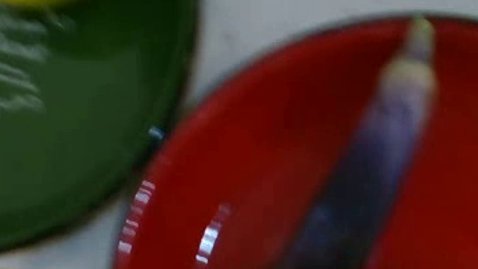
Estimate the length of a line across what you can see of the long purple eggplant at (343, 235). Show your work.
Actual span ≈ 3.0 cm
Edges: (306, 213), (369, 251)
Apparent span = √((369 - 306)² + (251 - 213)²) = 74 px
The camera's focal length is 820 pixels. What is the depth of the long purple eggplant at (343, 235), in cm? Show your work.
Distance from the camera = focal length · actual span / apparent span = 820 · 3.0 / 74 = 33.2 cm
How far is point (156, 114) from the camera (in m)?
0.376
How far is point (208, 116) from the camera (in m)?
0.364
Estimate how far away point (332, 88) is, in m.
0.375
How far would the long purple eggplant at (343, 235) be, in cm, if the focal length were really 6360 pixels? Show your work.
Distance from the camera = focal length · actual span / apparent span = 6360 · 3.0 / 74 = 257.8 cm
